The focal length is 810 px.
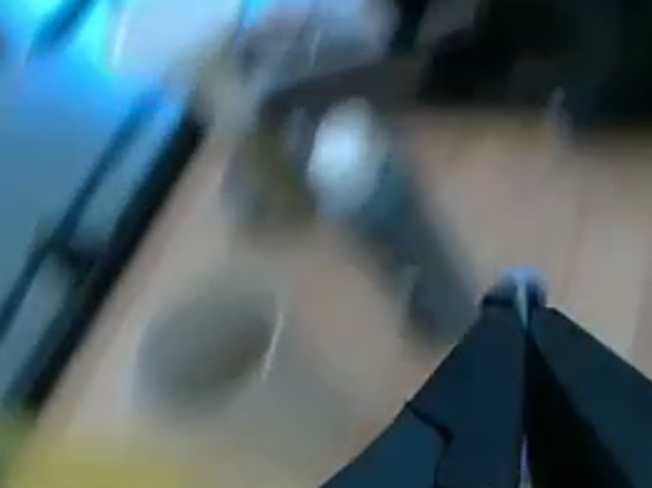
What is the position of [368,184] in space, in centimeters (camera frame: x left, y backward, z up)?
(-2.0, -37.2, 2.8)

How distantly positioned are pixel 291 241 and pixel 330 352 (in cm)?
10.3

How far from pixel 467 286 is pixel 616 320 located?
86 millimetres

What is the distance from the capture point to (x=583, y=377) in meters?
0.080

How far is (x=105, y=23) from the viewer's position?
2.810m

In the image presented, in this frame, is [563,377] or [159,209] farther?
[159,209]

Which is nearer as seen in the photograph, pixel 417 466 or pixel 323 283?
pixel 417 466

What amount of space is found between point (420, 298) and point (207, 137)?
0.333m

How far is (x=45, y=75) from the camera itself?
9.022 ft

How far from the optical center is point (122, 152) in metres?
2.313

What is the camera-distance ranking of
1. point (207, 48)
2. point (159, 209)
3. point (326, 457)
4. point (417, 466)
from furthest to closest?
point (159, 209), point (207, 48), point (326, 457), point (417, 466)

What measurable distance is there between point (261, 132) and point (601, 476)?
50.8 cm

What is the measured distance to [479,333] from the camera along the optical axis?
9.5cm

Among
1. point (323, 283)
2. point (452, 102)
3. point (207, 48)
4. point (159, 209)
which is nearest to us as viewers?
point (207, 48)

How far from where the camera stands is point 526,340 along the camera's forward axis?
0.093 m

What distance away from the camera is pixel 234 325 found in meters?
0.435

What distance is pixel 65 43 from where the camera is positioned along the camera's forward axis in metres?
2.835

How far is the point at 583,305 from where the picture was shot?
1.470 feet

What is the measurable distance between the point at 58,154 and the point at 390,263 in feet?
7.219

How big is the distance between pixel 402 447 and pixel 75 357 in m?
0.569

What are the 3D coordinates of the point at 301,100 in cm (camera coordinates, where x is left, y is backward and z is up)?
(1.8, -64.6, 11.5)

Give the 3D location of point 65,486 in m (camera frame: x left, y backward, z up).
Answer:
(0.152, -0.508, -0.143)

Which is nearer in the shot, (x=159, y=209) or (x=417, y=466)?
(x=417, y=466)
